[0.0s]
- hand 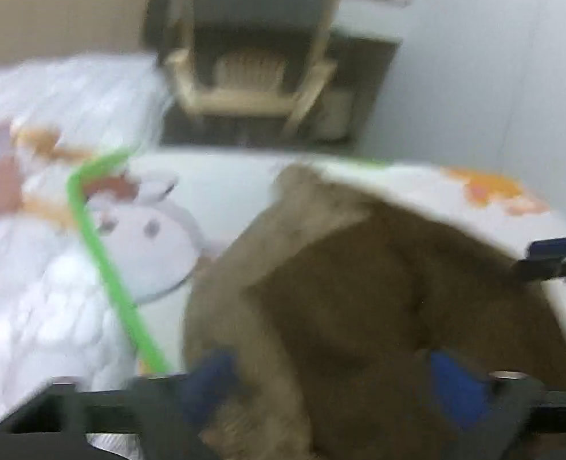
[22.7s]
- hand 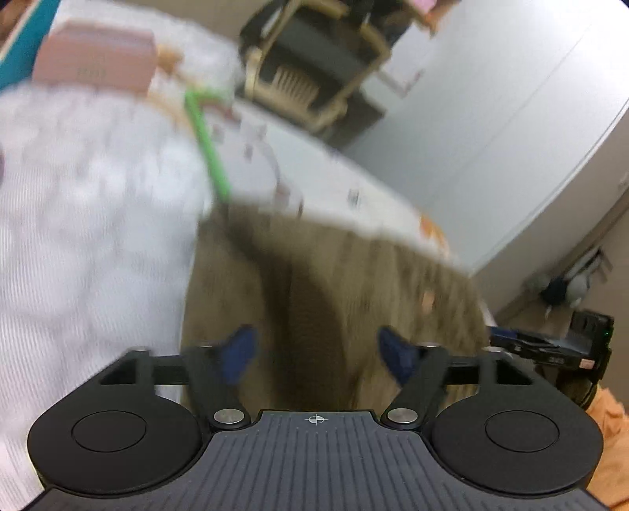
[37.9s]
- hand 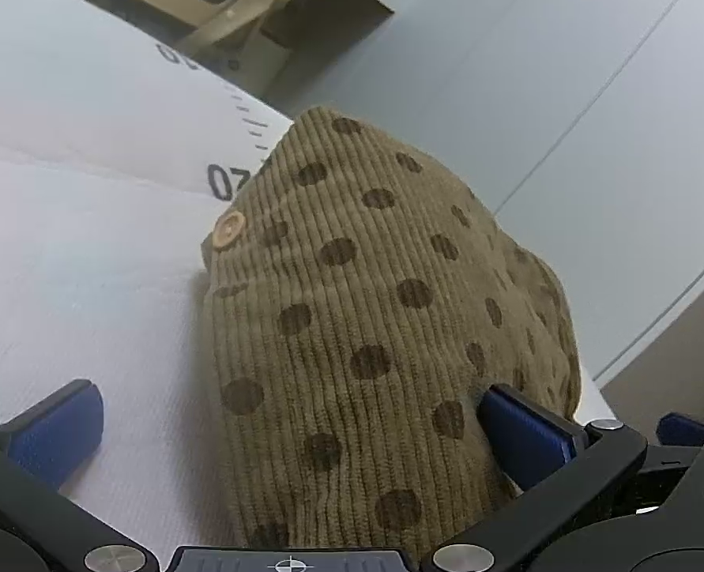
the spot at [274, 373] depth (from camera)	5.0 inches
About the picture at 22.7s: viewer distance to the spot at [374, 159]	63.1 inches
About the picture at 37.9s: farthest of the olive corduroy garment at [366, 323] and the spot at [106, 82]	the spot at [106, 82]
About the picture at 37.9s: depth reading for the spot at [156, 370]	6.9 inches
